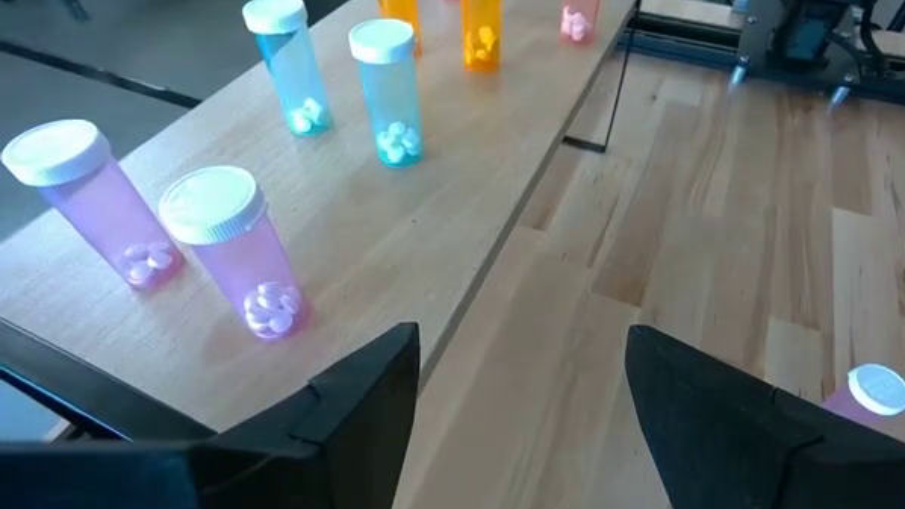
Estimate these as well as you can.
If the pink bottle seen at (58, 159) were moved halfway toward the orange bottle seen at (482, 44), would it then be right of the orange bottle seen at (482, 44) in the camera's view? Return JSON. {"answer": "no"}
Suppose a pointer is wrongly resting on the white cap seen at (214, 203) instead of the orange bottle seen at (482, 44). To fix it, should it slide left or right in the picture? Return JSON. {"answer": "right"}
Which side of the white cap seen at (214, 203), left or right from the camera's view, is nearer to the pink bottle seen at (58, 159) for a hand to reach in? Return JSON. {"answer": "left"}
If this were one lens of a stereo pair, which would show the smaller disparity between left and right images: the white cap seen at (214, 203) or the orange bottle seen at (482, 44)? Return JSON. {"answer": "the orange bottle"}
